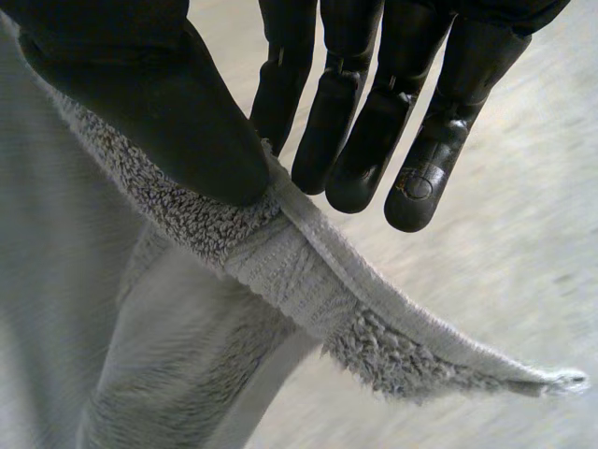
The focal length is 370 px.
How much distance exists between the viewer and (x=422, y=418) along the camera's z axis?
0.535 m

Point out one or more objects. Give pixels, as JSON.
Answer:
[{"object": "stitched hem", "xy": [320, 237]}, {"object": "towel", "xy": [113, 310]}]

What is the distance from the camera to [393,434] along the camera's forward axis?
20.76 inches

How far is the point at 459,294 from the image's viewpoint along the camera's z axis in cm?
58.7

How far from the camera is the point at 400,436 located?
20.79 inches

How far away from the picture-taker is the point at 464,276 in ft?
1.950

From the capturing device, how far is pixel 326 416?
1.720 ft

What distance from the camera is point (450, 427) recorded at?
0.531m

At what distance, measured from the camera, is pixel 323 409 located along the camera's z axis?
526 millimetres
